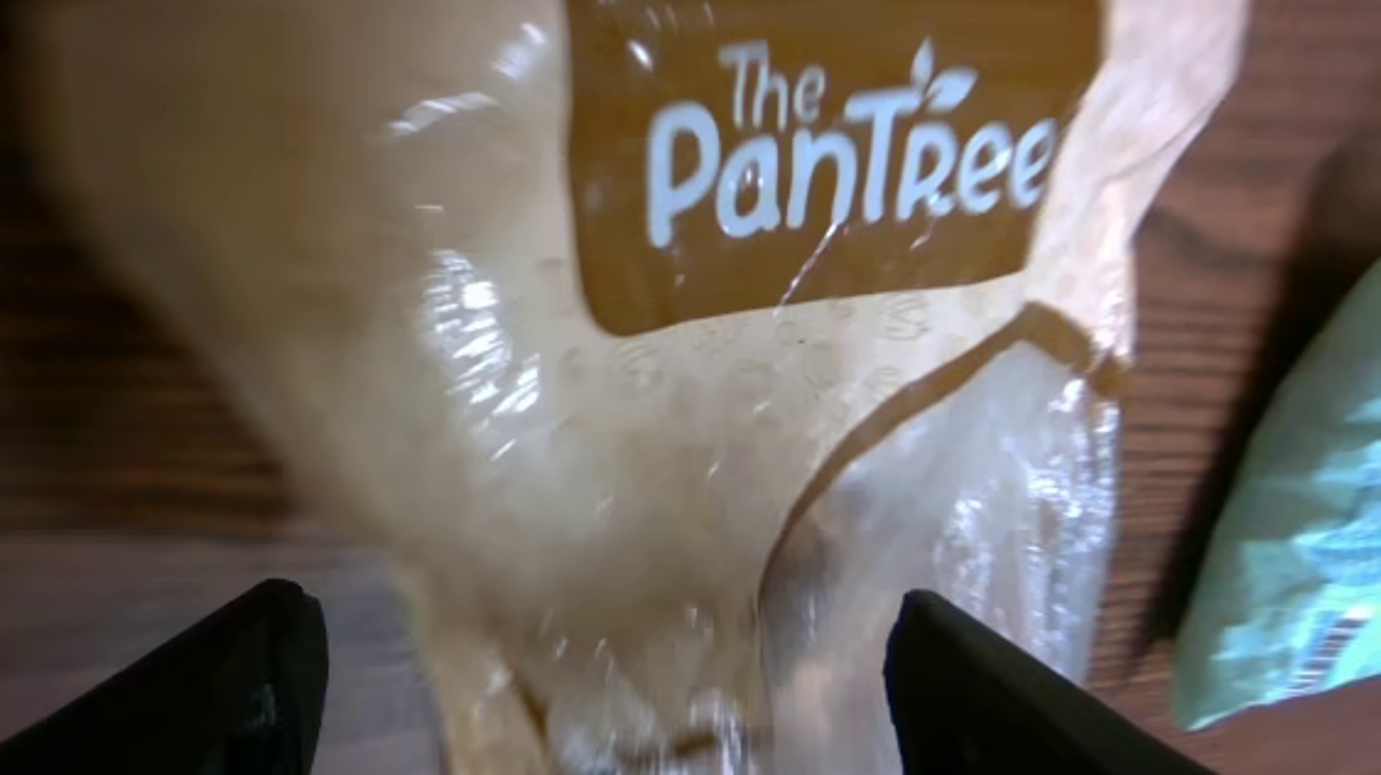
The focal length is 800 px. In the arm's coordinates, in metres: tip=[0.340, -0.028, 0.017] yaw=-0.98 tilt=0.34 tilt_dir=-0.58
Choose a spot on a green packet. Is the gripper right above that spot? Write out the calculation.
Green packet: at (1279, 636)
Going straight down, the gripper lands at: (543, 528)
Error right in the image ≈ 0.153 m
Error up in the image ≈ -0.045 m
Image right, in the arm's axes = (cos(yaw), sin(yaw)) = (cos(-0.98), sin(-0.98)) = (0.557, -0.830)
Image up, in the arm's axes = (-sin(yaw), cos(yaw)) = (0.830, 0.557)
Move = error right × image right + error up × image up = 0.153 × (0.557, -0.830) + (-0.045) × (0.830, 0.557) = (0.048, -0.152) m
Target = tip + move = (0.340, -0.028) + (0.048, -0.152) = (0.388, -0.180) m
Distance to move = √(0.048² + (-0.152)²) = 0.159 m
Lined up (within 0.02 m)? 0.159 ≥ 0.02, so no
